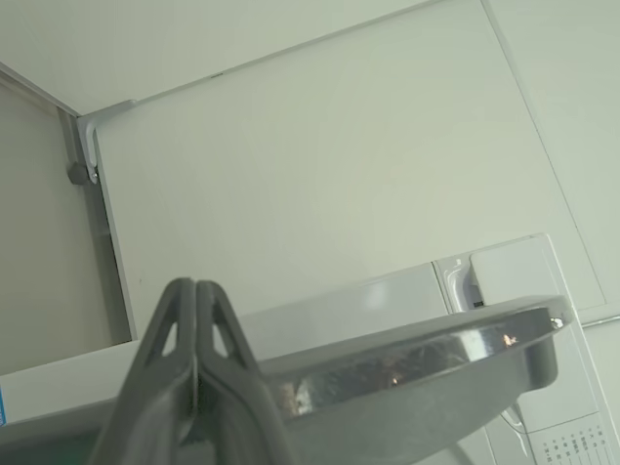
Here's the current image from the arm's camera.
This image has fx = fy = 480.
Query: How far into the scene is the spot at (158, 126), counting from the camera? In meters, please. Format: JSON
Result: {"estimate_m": 1.057}
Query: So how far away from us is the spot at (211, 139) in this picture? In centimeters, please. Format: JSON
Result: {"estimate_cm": 103.6}
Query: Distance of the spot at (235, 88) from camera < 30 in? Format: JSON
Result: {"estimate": false}
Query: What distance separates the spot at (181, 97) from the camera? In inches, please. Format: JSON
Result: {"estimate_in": 41.8}
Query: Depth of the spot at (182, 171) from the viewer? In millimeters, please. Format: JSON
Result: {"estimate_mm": 1031}
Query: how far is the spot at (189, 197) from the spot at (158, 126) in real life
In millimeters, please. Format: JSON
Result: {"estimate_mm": 195}
